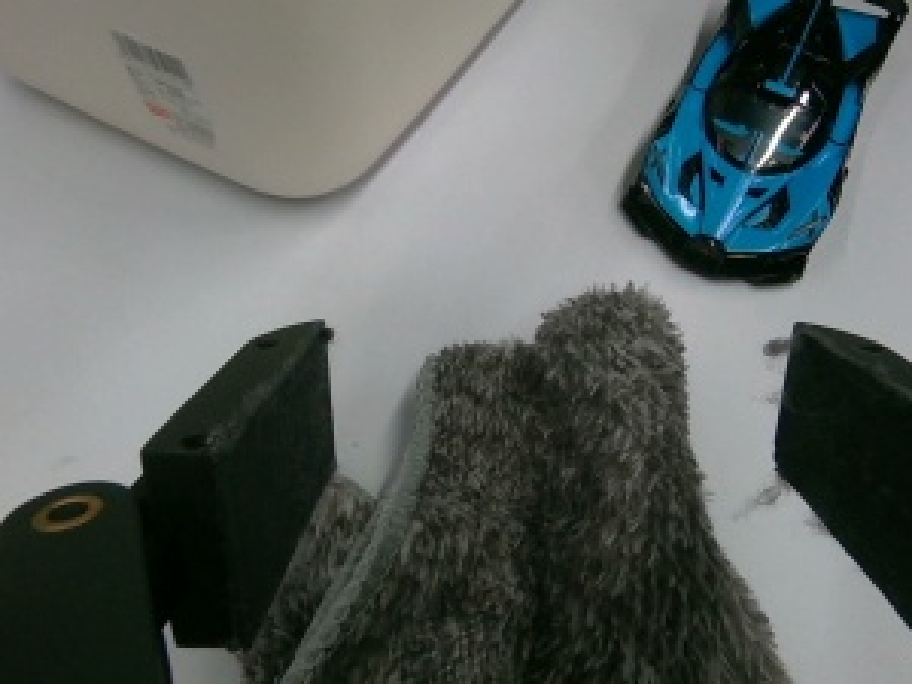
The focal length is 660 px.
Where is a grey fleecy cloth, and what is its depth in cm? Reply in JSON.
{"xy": [533, 570], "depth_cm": 14.7}
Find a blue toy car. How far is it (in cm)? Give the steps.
Position in the image: (734, 193)
Edge pixels: (685, 81), (847, 157)
Apparent span = sqrt((847 - 685)^2 + (157 - 81)^2) = 179 px
True span ≈ 6.5 cm
Depth = focal length * true span / apparent span = 660 * 6.5 / 179 = 24.0 cm
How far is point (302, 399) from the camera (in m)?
0.09
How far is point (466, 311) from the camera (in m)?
0.22
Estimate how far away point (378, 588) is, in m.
0.12
